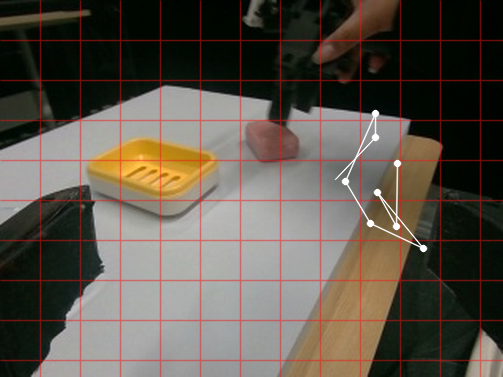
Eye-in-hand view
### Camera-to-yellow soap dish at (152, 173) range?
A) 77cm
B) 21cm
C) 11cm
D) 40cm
D

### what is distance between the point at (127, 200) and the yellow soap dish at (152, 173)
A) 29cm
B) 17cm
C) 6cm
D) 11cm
C

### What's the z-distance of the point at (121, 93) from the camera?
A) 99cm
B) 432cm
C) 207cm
C

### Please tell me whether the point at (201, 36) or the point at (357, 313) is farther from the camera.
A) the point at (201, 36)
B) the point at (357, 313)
A

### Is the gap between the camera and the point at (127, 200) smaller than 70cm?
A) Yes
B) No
A

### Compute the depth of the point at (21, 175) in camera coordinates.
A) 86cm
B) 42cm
B

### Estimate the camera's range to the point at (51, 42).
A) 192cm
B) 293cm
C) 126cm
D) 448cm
A

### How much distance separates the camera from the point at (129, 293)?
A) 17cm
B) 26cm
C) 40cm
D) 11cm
B

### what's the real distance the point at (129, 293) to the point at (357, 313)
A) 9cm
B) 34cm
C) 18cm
C

